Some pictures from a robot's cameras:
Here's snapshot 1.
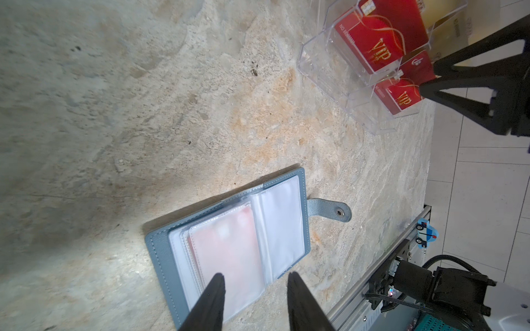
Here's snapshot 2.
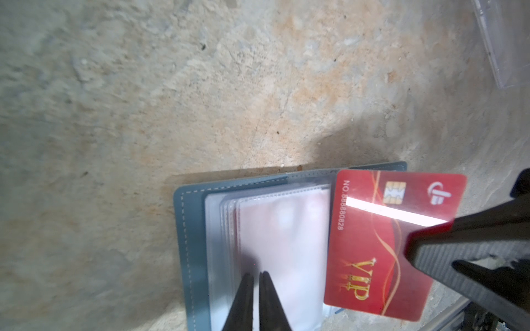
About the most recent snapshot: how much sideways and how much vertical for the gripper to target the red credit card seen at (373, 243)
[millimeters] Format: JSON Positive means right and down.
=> {"right_mm": 64, "down_mm": -13}
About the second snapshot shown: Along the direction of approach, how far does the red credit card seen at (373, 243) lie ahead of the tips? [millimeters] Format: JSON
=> {"result_mm": 11}
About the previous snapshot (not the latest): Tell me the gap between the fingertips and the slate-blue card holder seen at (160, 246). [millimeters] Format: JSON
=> {"result_mm": 72}
